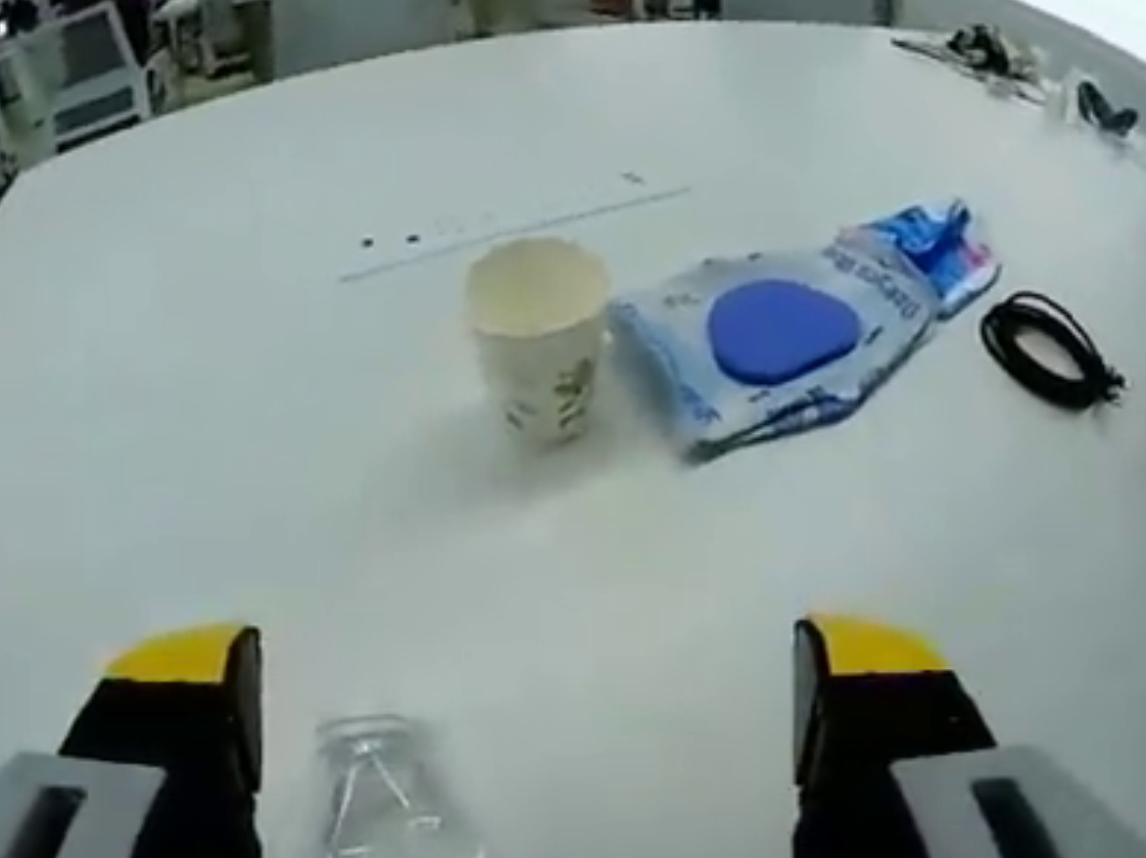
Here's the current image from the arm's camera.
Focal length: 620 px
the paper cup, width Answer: About 2.1 inches.
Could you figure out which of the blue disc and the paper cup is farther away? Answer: the blue disc
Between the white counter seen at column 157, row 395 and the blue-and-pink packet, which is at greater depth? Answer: The blue-and-pink packet, by depth.
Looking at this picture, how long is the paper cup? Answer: Around 3.8 inches, longest side.
